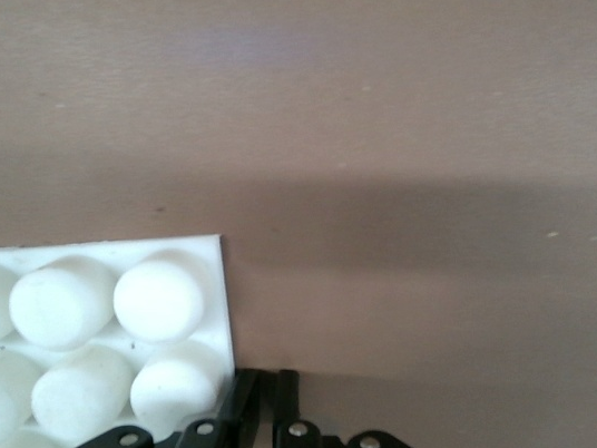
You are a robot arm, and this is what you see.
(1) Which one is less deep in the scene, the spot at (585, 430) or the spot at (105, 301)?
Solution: spot at (105, 301)
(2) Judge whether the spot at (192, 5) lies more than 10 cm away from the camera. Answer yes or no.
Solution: yes
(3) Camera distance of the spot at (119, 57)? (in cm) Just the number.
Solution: 13.3
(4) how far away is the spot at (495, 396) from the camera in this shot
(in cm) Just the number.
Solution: 15.3
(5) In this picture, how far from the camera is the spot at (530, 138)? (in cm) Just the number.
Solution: 13.8
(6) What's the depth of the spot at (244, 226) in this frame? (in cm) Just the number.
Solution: 14.2
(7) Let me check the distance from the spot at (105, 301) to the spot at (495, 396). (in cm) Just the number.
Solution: 13.8
